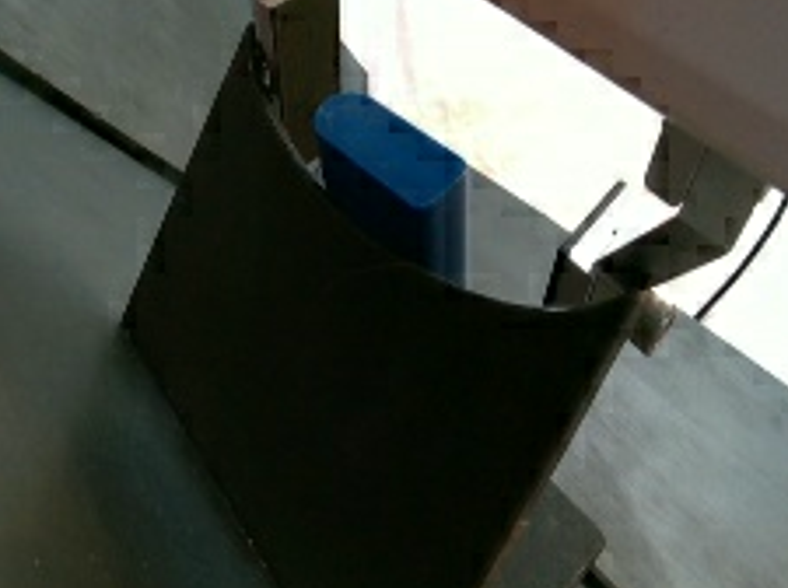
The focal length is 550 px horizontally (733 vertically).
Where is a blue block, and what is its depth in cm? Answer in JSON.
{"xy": [404, 187], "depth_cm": 11.2}
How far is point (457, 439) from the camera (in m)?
0.10
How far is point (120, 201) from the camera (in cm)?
26.2
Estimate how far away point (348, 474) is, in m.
0.11
